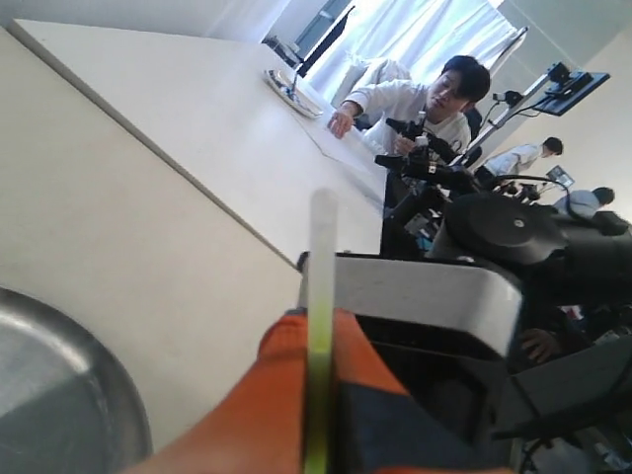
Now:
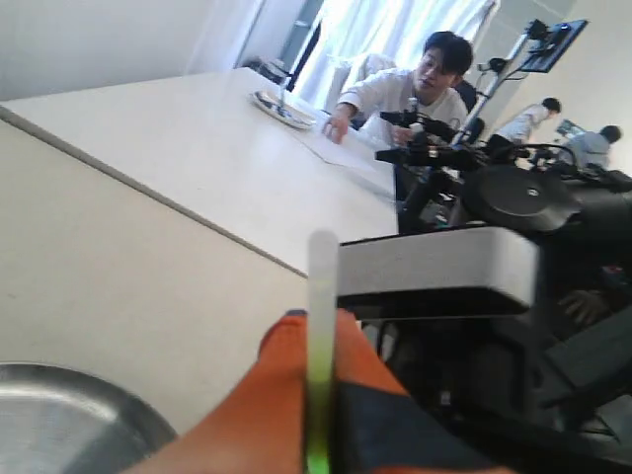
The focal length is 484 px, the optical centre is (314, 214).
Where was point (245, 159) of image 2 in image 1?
[248, 133]
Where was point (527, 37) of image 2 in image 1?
[548, 77]
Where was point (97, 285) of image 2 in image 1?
[79, 223]
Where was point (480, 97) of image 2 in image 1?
[488, 125]
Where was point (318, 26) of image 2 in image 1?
[341, 20]
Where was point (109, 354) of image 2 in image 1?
[80, 294]
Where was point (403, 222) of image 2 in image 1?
[387, 228]
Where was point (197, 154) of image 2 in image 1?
[201, 116]
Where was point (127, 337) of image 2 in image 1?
[101, 281]
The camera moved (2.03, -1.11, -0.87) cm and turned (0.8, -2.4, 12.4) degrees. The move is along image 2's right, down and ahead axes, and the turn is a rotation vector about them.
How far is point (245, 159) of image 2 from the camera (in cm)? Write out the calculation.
Same point in image 1: (248, 133)
Lens distortion: small
With the camera's turn undone = (248, 133) rotated by (-0.8, 2.4, -12.4) degrees = (254, 154)
Parallax in x = 254 − 245 = 9 px, too small to triangulate
Estimated depth ≈ 114.4 cm
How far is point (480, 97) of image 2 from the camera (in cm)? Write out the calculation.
Same point in image 1: (488, 125)
Lens distortion: small
With the camera's turn undone = (488, 125) rotated by (-0.8, 2.4, -12.4) degrees = (488, 93)
Parallax in x = 488 − 480 = 8 px, too small to triangulate
Estimated depth ≈ 171.3 cm
